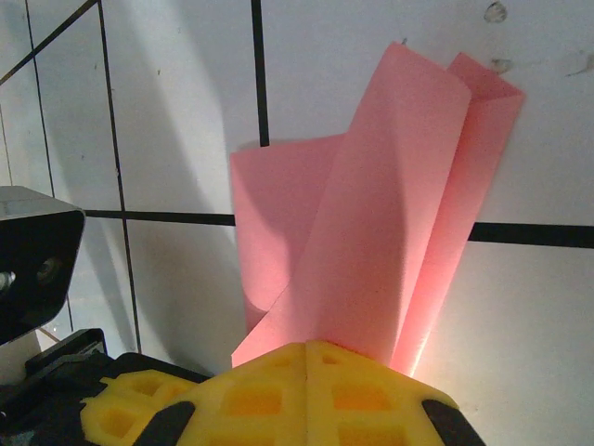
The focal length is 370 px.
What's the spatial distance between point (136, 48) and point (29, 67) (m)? 0.144 m
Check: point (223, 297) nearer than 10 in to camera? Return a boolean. true
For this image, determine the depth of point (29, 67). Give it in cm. 23.8 cm
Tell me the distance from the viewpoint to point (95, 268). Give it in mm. 210 mm
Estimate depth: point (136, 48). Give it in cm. 15.0 cm
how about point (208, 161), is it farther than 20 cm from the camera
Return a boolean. false
